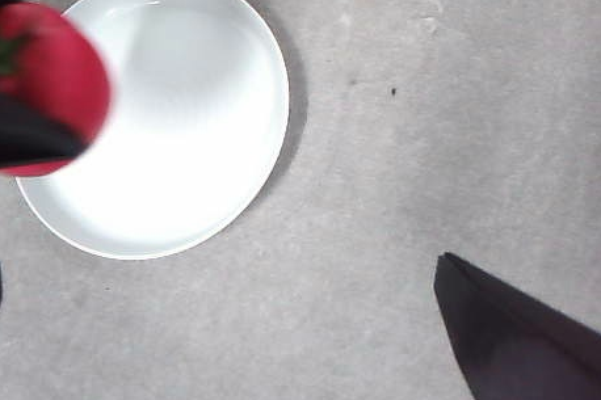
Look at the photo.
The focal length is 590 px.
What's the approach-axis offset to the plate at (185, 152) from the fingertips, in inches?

About 9.2 inches, forward only.

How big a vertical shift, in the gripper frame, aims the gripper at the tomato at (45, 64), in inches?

0.4 inches up relative to the gripper axis.

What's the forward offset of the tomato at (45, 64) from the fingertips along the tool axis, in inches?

I'd say 5.3 inches.

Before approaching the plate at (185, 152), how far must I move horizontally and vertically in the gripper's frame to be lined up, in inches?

Move 0.8 inches left and 2.9 inches down.

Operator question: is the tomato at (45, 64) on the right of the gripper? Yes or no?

No

